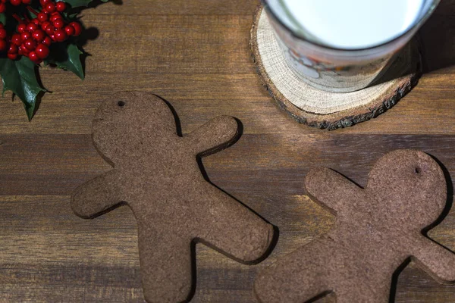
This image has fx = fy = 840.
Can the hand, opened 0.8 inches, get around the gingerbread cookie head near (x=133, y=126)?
No.
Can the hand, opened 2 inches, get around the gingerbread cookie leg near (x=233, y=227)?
Yes.
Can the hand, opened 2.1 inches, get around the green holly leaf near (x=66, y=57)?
Yes.
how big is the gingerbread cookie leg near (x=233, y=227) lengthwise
1.8 inches.
